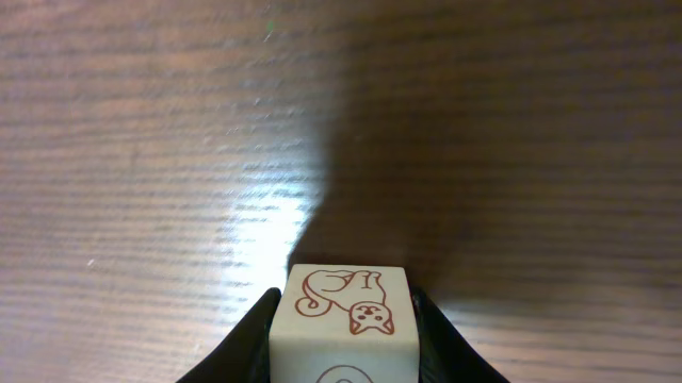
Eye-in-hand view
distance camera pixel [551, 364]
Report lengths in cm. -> 9.5
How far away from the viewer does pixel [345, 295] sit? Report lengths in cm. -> 8.2
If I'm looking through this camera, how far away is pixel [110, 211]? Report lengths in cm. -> 10.5
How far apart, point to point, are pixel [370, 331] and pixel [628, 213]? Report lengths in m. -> 0.066
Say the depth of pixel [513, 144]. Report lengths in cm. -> 7.9
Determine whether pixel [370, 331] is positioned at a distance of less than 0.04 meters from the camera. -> Nope.
